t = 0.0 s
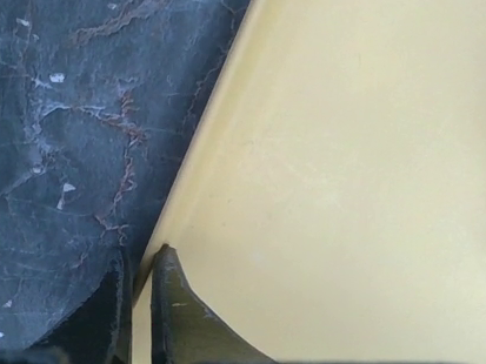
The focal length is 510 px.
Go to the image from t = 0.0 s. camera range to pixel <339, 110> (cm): 13.9
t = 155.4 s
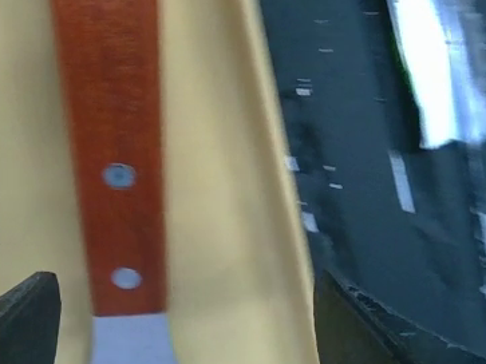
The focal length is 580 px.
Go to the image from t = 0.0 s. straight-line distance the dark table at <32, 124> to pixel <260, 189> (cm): 6.5
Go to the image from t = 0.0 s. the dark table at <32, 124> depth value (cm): 13.1
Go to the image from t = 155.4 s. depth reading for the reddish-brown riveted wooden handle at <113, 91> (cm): 13.7
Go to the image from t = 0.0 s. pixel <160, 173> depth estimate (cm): 14.2
